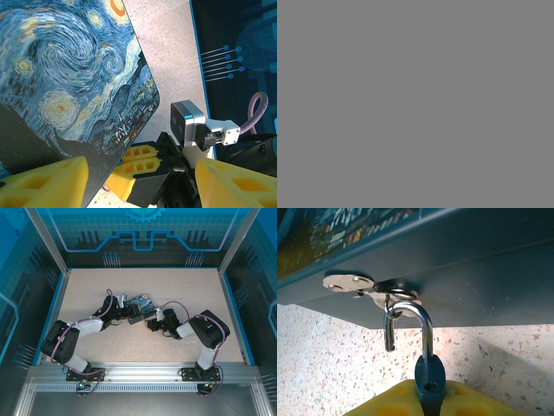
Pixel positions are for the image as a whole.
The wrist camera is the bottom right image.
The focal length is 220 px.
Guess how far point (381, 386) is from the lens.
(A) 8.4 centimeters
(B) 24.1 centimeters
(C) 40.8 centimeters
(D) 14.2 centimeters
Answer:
D
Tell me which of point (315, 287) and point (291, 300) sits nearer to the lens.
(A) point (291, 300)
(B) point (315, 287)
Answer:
B
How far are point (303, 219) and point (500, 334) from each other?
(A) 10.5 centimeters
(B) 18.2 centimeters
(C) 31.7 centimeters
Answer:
A
